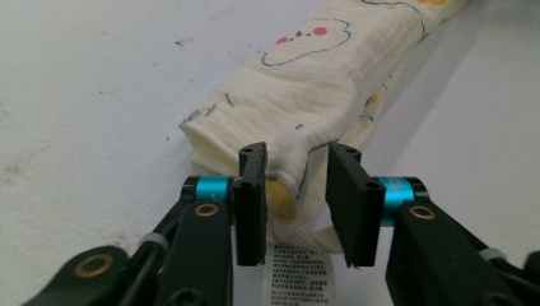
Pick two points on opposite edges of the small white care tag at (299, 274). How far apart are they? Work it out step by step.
Physical size ≈ 2.9 cm
Edge pixels: (264, 274), (333, 274)
Size in pixels = 333 - 264 = 69 px
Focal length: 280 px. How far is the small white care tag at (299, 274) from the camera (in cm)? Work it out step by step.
Depth = focal length × physical size / size in pixels = 280 × 2.9 / 69 = 11.8 cm
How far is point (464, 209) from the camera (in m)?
0.14
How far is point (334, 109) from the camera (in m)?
0.12
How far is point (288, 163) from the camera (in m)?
0.10
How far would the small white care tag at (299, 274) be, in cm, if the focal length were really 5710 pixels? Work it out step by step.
Depth = focal length × physical size / size in pixels = 5710 × 2.9 / 69 = 240.0 cm
